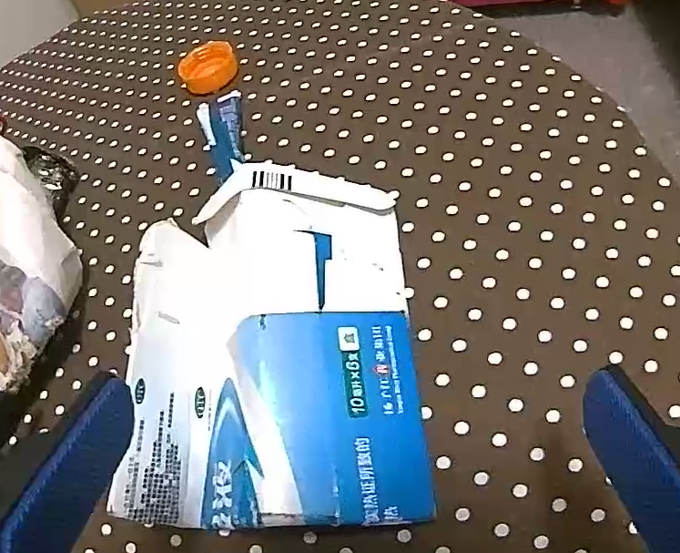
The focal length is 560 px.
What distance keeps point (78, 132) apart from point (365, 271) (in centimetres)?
20.7

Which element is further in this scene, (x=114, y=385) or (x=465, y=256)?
(x=465, y=256)

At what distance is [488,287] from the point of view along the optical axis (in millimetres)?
177

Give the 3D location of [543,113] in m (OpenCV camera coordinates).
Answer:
(0.082, -0.065, 0.209)

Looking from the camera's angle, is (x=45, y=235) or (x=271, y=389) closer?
(x=271, y=389)

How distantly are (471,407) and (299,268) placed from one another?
64 millimetres

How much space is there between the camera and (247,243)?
0.543 feet

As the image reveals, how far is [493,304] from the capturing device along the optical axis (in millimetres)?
173

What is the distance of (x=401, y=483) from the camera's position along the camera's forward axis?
13.7cm

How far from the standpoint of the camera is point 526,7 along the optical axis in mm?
1338

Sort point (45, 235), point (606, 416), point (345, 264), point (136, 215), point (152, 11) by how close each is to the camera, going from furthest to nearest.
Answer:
point (152, 11)
point (136, 215)
point (45, 235)
point (345, 264)
point (606, 416)

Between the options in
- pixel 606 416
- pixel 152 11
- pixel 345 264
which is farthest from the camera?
pixel 152 11

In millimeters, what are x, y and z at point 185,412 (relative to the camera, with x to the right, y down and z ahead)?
(-45, 40, 157)

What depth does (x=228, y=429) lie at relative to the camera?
14.8cm

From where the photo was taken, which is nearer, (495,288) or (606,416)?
(606,416)

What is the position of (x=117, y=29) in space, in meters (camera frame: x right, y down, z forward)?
(-0.155, -0.166, 0.338)

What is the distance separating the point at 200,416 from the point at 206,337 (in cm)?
2.4

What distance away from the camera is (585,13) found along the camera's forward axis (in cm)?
128.0

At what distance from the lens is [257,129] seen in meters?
0.24

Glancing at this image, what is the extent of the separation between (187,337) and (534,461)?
0.11m

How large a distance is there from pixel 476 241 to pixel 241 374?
0.09m

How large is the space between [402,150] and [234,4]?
177mm

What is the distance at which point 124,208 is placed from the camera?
23.8 cm
